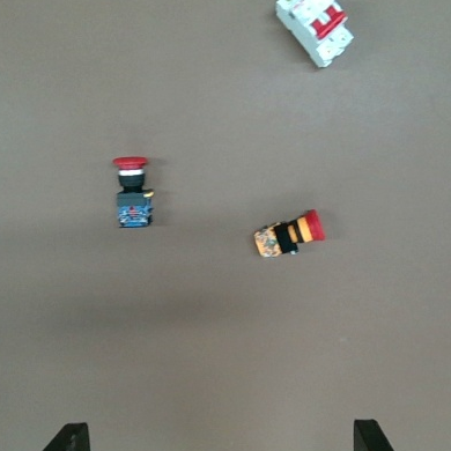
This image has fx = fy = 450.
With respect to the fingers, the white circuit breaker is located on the right.
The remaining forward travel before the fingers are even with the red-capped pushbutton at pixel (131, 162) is 348 millimeters.
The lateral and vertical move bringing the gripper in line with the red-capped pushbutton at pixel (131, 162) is 118 millimeters to the left and 134 millimeters up.
